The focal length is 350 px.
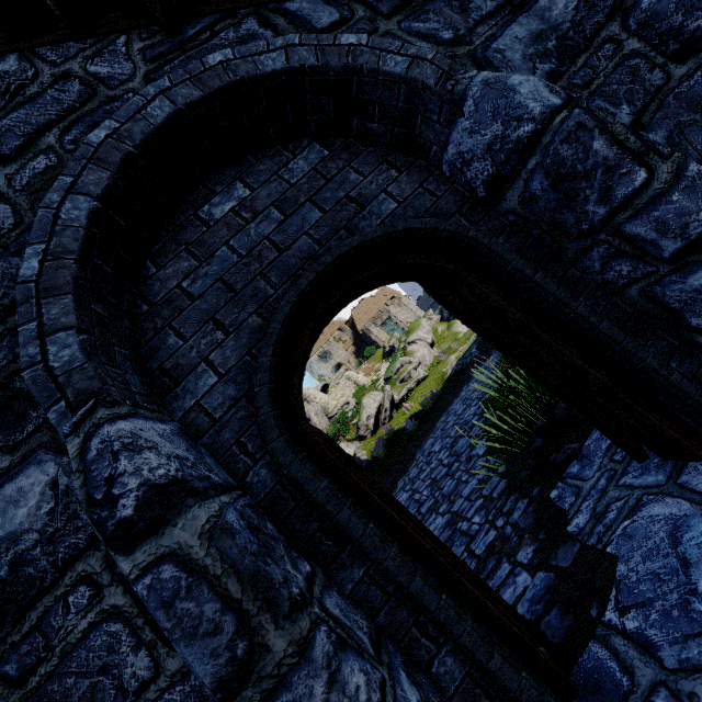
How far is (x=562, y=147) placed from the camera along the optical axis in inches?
85.0

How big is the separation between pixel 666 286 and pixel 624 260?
0.30 meters

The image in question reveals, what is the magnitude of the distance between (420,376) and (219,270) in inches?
720

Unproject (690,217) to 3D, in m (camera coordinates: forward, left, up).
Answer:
(2.00, -1.93, 0.76)

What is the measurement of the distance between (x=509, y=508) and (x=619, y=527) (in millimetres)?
1607

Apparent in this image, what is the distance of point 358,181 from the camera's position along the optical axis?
9.38 feet

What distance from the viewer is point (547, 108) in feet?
7.07

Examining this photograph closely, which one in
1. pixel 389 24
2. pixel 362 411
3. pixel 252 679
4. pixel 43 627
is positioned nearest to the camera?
pixel 252 679

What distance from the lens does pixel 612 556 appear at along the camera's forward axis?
8.16 feet

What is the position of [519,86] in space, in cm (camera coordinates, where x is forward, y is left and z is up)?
(221, -106, 167)

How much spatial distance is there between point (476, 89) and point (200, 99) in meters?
1.82

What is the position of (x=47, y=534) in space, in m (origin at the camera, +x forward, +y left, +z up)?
(1.66, 1.44, -0.87)

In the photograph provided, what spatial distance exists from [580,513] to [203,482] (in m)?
3.14

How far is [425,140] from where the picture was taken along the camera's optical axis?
276 cm

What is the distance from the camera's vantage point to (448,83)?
2.40 m

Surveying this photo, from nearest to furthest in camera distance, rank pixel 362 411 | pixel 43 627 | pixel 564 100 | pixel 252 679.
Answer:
1. pixel 252 679
2. pixel 43 627
3. pixel 564 100
4. pixel 362 411

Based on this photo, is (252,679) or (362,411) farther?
(362,411)

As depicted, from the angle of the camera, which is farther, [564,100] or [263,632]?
[564,100]

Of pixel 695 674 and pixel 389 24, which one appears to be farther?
pixel 389 24

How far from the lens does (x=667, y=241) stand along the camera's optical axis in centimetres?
211

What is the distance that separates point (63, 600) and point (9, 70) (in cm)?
336

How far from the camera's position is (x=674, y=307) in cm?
238

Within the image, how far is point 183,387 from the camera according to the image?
93.0 inches
